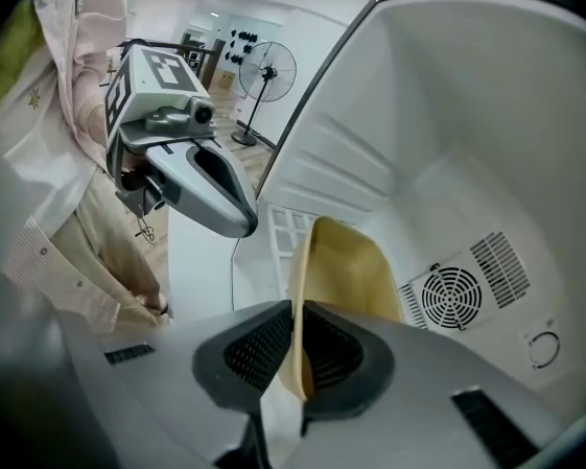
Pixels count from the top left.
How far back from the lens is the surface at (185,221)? 35.4 cm
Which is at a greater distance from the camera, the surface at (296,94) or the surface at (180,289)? the surface at (296,94)
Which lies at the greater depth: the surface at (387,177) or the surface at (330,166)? the surface at (387,177)
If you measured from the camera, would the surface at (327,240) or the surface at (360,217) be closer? the surface at (327,240)
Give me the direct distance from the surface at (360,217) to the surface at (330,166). 13.4 cm
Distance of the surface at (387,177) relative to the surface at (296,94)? 239.3 cm
